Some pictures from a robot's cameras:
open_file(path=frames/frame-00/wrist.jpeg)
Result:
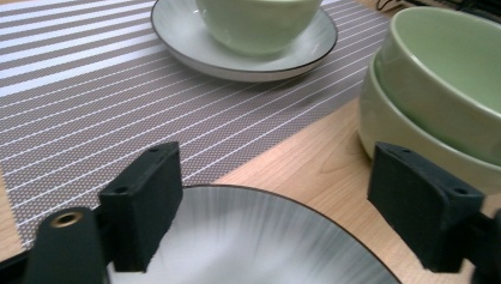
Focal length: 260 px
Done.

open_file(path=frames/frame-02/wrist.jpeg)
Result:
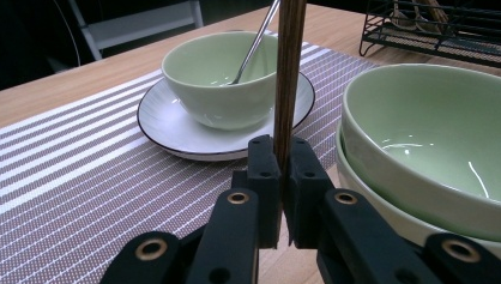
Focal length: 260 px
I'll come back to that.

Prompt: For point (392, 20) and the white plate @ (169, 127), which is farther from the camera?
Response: point (392, 20)

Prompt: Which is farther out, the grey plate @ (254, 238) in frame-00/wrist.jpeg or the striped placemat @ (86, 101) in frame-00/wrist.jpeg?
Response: the striped placemat

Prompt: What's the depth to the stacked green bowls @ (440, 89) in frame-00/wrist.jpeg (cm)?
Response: 11.8 cm

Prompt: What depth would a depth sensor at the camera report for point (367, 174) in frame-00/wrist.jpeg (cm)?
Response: 19.1 cm

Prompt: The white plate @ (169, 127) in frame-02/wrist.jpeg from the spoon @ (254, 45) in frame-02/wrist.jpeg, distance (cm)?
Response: 12.5 cm

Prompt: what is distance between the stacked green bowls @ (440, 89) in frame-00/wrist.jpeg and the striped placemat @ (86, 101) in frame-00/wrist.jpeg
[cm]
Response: 23.2 cm

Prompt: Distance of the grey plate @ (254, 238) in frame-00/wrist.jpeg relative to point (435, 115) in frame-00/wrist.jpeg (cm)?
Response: 10.8 cm

